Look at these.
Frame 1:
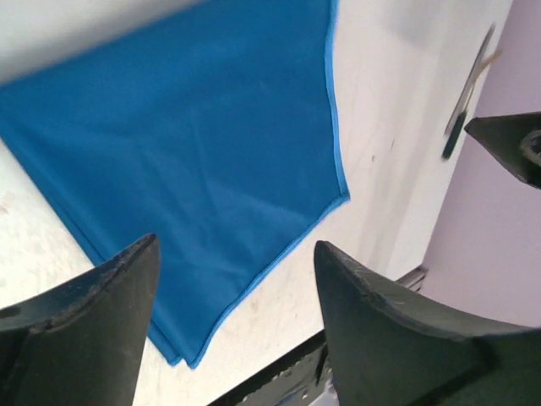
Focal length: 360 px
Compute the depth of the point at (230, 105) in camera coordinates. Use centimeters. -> The scene depth at the point at (230, 105) is 25 cm.
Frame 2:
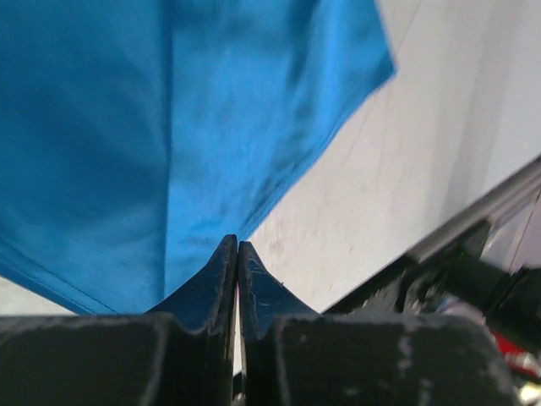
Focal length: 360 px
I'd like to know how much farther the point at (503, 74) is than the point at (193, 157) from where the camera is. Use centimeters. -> The extra depth of the point at (503, 74) over the point at (193, 157) is 21 cm.
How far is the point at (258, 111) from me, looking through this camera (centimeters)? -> Looking through the camera, the point at (258, 111) is about 20 cm away.
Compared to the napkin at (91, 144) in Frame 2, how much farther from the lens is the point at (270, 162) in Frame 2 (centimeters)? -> How much farther the point at (270, 162) in Frame 2 is than the napkin at (91, 144) in Frame 2 from the camera: 7 cm.
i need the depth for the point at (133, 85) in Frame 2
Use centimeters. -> In camera coordinates, the point at (133, 85) in Frame 2 has a depth of 15 cm.
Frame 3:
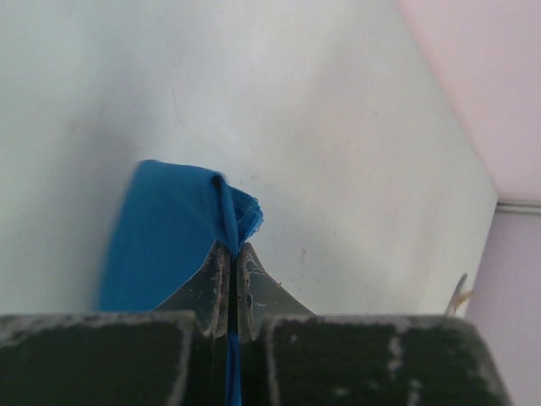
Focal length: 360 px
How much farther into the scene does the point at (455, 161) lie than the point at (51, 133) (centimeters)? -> Measured from the camera, the point at (455, 161) sits behind the point at (51, 133) by 51 cm.
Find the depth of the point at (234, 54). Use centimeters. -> The z-distance from the camera to the point at (234, 54) is 40 cm.
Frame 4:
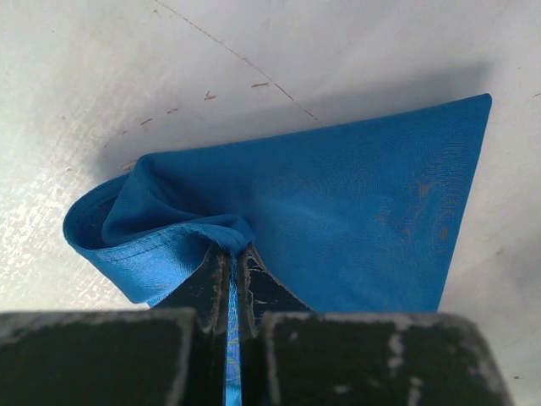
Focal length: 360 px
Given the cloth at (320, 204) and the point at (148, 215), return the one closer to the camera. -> Between the cloth at (320, 204) and the point at (148, 215), the one more in the foreground is the point at (148, 215).
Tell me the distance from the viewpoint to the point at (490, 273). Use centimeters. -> The point at (490, 273) has a depth from the camera of 24 cm.
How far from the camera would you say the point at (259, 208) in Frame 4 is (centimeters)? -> The distance between the lens and the point at (259, 208) in Frame 4 is 16 cm.
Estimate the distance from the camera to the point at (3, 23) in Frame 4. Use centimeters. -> The point at (3, 23) in Frame 4 sits 11 cm from the camera.
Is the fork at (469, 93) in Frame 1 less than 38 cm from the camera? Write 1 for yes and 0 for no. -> 0
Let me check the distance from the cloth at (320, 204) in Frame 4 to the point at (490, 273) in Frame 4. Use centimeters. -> A string stretched from the cloth at (320, 204) in Frame 4 to the point at (490, 273) in Frame 4 would measure 14 cm.
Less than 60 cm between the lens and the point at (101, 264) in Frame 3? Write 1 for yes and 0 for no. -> 1
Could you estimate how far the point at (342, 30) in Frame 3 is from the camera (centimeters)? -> The point at (342, 30) in Frame 3 is at a depth of 52 cm.
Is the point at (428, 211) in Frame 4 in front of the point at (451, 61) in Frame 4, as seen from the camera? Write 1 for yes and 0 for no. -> 0
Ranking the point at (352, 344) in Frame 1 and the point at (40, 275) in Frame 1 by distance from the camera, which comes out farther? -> Between the point at (352, 344) in Frame 1 and the point at (40, 275) in Frame 1, the greater distance from the camera belongs to the point at (40, 275) in Frame 1.
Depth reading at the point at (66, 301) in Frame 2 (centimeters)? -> From where the picture was taken, the point at (66, 301) in Frame 2 is about 16 cm away.
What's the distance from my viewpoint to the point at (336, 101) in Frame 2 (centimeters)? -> The point at (336, 101) in Frame 2 sits 23 cm from the camera.
